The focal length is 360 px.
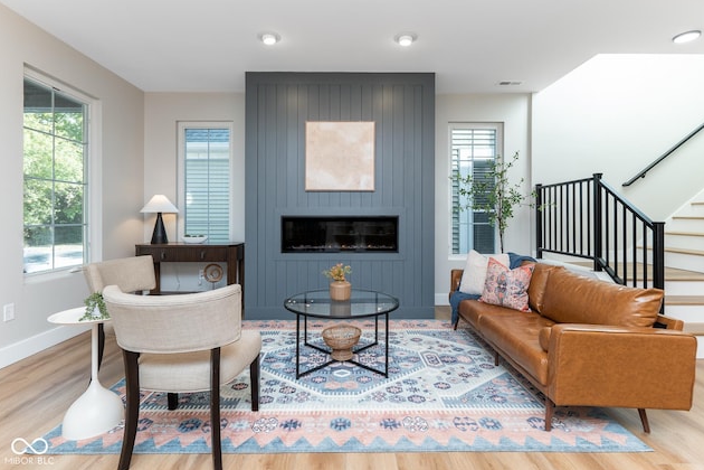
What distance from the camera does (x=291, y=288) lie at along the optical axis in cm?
422

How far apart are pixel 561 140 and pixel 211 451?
5141 mm

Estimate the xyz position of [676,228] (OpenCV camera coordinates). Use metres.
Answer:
(3.98, -0.07, 4.50)

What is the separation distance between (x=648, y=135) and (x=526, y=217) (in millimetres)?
1795

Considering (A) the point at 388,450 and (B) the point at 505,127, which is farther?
(B) the point at 505,127

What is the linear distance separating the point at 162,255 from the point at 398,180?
2939 mm

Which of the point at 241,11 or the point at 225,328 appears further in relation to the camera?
the point at 241,11

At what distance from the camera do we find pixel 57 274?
3.45 meters

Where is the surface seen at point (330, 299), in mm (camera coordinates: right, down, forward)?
(-182, 535, 3032)

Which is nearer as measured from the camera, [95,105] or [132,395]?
[132,395]

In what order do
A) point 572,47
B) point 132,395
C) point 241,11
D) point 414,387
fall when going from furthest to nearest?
1. point 572,47
2. point 241,11
3. point 414,387
4. point 132,395

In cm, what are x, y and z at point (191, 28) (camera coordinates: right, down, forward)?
(-140, -180, 318)

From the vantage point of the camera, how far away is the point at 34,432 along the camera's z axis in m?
1.93

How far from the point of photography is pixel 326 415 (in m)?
2.11

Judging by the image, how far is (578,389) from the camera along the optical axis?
1860 millimetres

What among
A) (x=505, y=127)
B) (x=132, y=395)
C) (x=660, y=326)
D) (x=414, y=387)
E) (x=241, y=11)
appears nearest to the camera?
(x=132, y=395)

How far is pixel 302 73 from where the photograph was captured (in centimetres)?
417

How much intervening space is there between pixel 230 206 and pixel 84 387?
2.86m

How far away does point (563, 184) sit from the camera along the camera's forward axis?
3982 mm

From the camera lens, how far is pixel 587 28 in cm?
319

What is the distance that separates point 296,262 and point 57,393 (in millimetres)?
2368

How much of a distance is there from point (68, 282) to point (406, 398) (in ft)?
11.0

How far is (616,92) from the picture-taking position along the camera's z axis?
473cm
